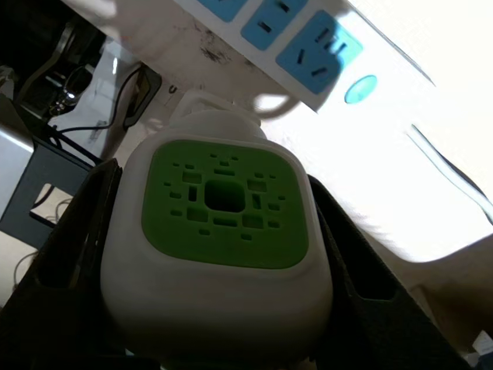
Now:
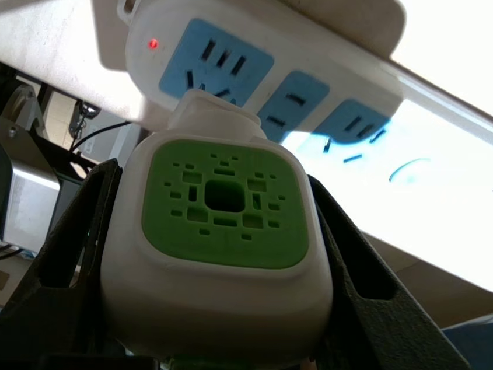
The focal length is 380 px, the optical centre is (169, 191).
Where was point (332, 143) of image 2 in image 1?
[304, 55]
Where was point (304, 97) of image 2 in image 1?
[288, 5]
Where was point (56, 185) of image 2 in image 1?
[30, 148]
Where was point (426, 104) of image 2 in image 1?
[372, 25]
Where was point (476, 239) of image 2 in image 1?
[406, 193]
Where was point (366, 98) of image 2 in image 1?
[333, 11]
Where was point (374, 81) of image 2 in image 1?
out of view
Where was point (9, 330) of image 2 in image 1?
on the gripper
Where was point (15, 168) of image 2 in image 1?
out of view
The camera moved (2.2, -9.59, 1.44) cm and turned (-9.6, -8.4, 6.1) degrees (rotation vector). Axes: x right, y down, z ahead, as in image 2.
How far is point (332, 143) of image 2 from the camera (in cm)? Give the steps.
In image 1: (304, 55)
Lens distortion: small
Without the rotation = (304, 55) rotated by (9.6, 8.4, -6.1) degrees = (364, -54)
Parallax in y = -54 - 143 = -197 px
Pixels from centre = -54 - 191 = -245 px
Depth = (focal length · move down - pixels from centre · move ahead) / parallax = (380 · (-9.59) - (-245) · 1.44) / (-197) = (-3644.2 - (-352.8)) / (-197) = -3291.4 / (-197) = 16.7 cm
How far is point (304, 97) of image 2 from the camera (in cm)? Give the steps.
In image 1: (288, 5)
Lens distortion: small
Without the rotation = (288, 5) rotated by (9.6, 8.4, -6.1) degrees = (342, -114)
Parallax in y = -114 - 97 = -211 px
Pixels from centre = -114 - 191 = -305 px
Depth = (focal length · move down - pixels from centre · move ahead) / parallax = (380 · (-9.59) - (-305) · 1.44) / (-211) = (-3644.2 - (-439.2)) / (-211) = -3205 / (-211) = 15.2 cm
